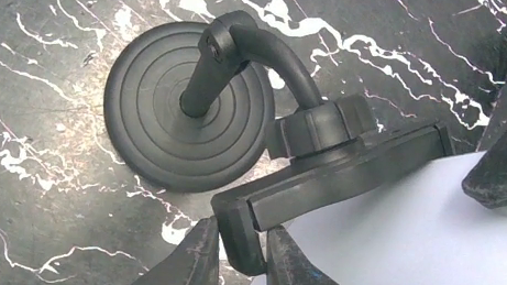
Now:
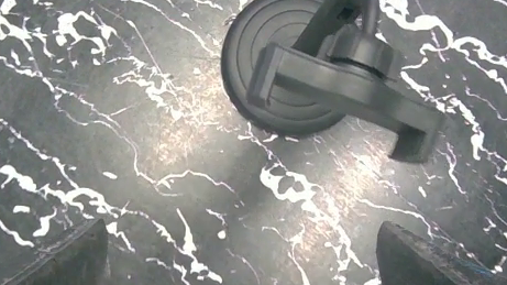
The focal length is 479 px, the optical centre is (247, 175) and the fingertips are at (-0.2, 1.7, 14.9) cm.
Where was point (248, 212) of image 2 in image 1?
[156, 278]
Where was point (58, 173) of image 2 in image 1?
out of view
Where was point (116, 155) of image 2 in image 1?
out of view
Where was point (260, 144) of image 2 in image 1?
[154, 197]
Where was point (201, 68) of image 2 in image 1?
[66, 123]
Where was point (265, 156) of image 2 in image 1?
[163, 210]
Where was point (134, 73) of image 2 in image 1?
out of view
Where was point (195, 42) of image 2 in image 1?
[51, 92]
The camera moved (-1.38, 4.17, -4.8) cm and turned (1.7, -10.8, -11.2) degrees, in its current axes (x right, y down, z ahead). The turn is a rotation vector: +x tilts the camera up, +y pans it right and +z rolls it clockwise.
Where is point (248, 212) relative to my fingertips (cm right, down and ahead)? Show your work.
Match in image 1: (156, 278)
Lens distortion: small
With the camera's turn undone = (156, 278) rotated by (-1.7, 10.8, 11.2) degrees = (227, 280)
Parallax in y = 280 - 212 = 68 px
Pixels from centre = 280 - 175 = 105 px
Depth = (focal length · move down - pixels from centre · move ahead) / parallax = (479 · 4.17 - 105 · (-4.8)) / 68 = (1997.43 - (-504)) / 68 = 2501.43 / 68 = 36.8 cm
Right of the camera = (x - centre x) · depth / focal length = (248 - 247) · 36.8 / 479 = 0.1 cm
Down from the camera = (y - centre y) · depth / focal length = (212 - 175) · 36.8 / 479 = 2.8 cm
Offset = (right, down, depth) - fingertips = (0.1, 2.8, 36.8) - (-0.2, 1.7, 14.9) = (0.3, 1.1, 21.9) cm
Between the fingers? no
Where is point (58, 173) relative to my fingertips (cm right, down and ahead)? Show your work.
Match in image 1: out of view, so can't triangulate
Depth ≈ 35.6 cm
Right of the camera = (x - centre x) · depth / focal length = (58 - 247) · 35.6 / 479 = -14.0 cm
Down from the camera = (y - centre y) · depth / focal length = (173 - 175) · 35.6 / 479 = -0.1 cm
Offset = (right, down, depth) - fingertips = (-14.0, -0.1, 35.6) - (-0.2, 1.7, 14.9) = (-13.8, -1.8, 20.7) cm
Between the fingers? no
